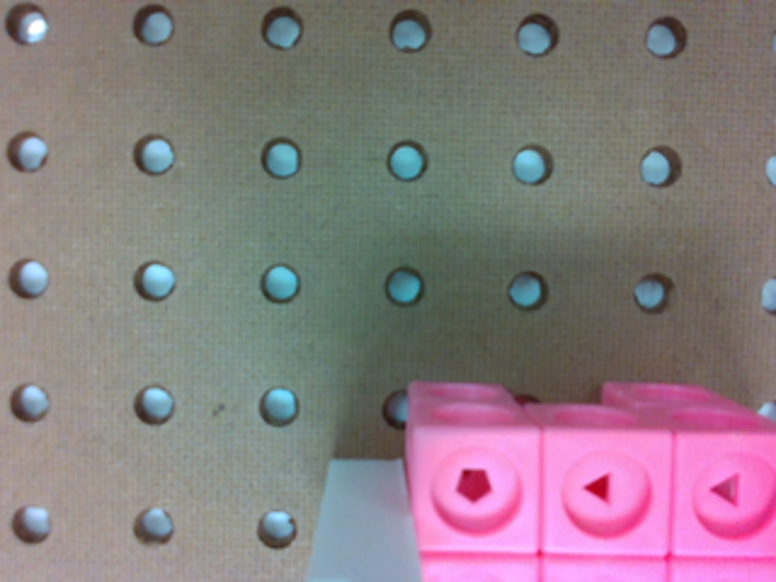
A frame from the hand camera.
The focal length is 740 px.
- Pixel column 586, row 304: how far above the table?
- Its height is 0.000 m.
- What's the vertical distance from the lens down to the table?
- The camera is at 0.150 m.
